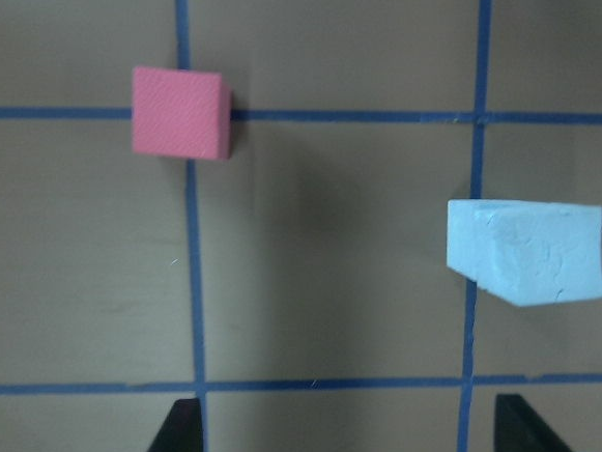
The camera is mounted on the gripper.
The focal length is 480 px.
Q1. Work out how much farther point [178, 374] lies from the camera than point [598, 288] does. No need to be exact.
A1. 0.12 m.

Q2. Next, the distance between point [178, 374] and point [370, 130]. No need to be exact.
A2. 0.27 m.

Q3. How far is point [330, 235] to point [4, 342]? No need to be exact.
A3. 0.29 m.

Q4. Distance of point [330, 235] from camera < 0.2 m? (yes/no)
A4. No.

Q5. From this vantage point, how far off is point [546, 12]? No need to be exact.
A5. 0.40 m.

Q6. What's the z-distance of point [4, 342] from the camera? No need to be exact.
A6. 0.41 m.

